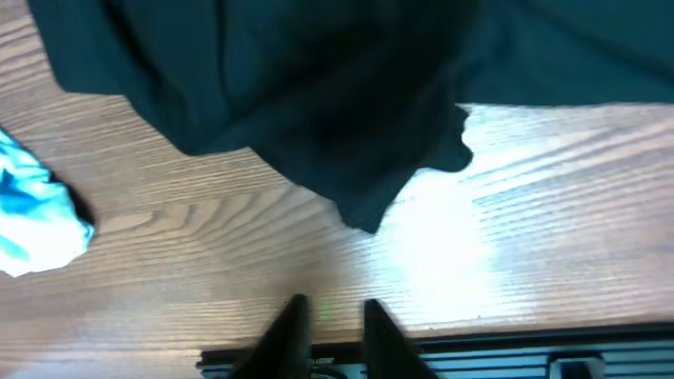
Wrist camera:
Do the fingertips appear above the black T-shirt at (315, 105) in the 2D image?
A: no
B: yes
A
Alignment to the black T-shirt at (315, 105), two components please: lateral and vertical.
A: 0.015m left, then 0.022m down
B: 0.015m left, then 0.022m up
B
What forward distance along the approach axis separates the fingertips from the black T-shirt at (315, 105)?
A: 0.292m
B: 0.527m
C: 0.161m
C
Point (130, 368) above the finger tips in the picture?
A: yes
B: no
B
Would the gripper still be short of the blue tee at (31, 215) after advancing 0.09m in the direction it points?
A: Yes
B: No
A
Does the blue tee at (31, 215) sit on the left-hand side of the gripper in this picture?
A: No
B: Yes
B
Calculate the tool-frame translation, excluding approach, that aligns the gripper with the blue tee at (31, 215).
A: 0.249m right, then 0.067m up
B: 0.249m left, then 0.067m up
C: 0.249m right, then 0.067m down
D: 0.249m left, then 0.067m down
D
